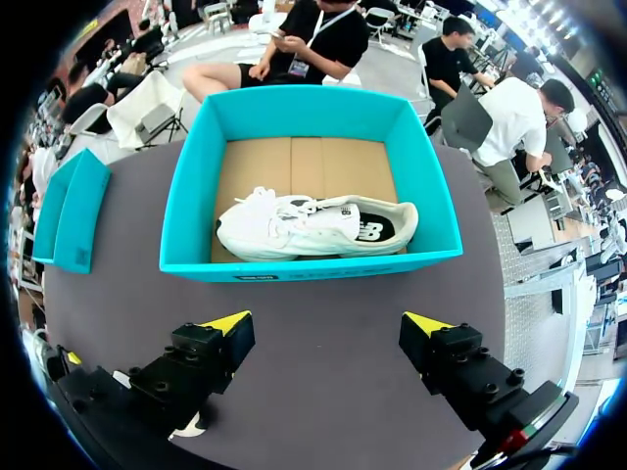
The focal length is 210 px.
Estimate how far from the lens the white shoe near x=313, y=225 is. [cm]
~25.2cm
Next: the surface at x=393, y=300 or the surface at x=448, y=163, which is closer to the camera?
the surface at x=393, y=300
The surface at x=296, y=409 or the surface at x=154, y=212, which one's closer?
the surface at x=296, y=409
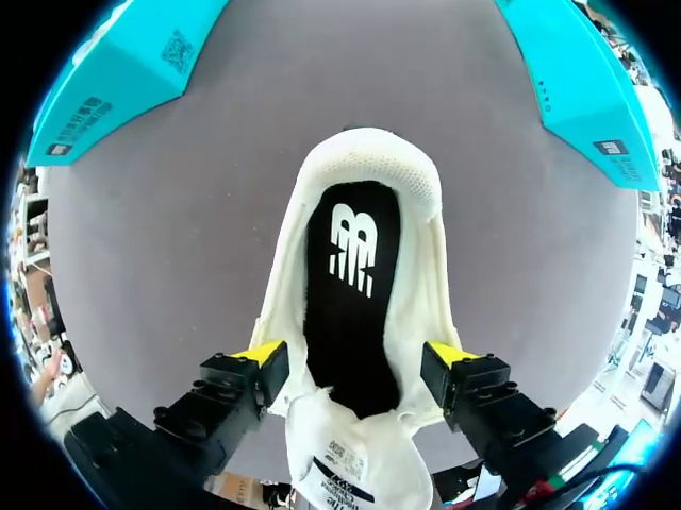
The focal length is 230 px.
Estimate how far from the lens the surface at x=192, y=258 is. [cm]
~16.7cm
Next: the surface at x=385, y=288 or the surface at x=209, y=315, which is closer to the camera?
the surface at x=385, y=288
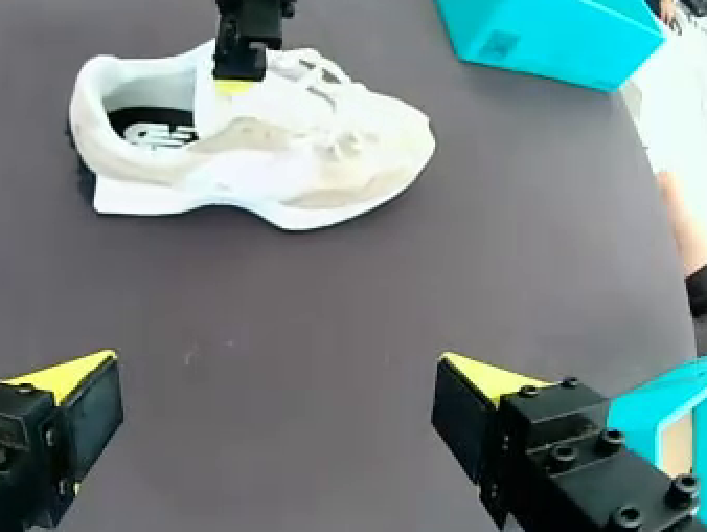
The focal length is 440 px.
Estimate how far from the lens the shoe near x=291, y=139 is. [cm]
~26.8cm
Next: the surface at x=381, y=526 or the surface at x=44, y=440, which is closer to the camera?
the surface at x=44, y=440
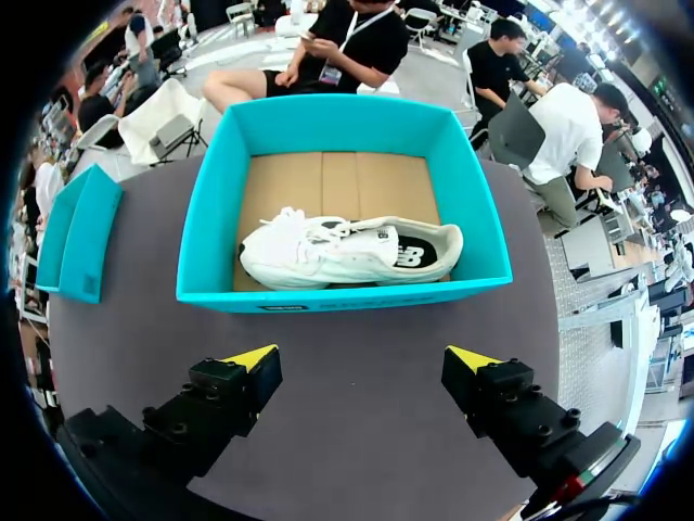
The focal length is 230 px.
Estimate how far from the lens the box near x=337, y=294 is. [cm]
~19.8cm
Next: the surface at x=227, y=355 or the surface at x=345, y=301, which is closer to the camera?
the surface at x=345, y=301
